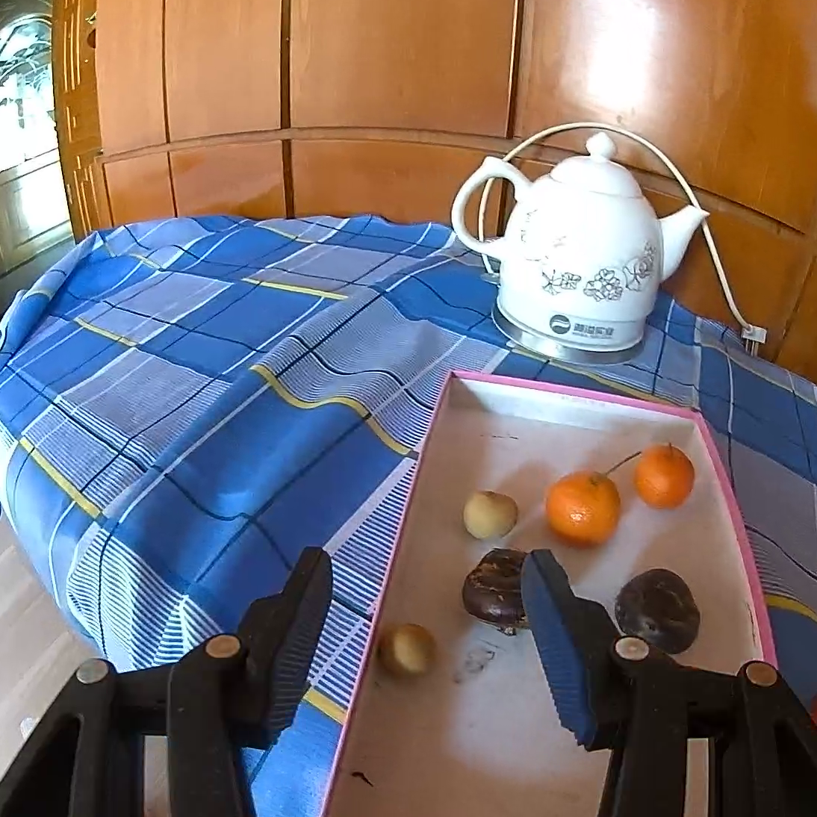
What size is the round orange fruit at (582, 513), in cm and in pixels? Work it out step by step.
Real span ~ 3.9 cm
Edges: (582, 470), (582, 544)
Apparent span = 544 - 470 = 74 px
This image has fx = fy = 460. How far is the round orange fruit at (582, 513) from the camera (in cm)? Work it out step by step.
Depth = focal length * real span / apparent span = 460 * 3.9 / 74 = 24.2 cm
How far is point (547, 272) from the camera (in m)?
0.349
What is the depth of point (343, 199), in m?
0.643
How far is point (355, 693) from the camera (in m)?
0.148
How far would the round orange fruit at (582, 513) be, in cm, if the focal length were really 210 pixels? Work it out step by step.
Depth = focal length * real span / apparent span = 210 * 3.9 / 74 = 11.1 cm
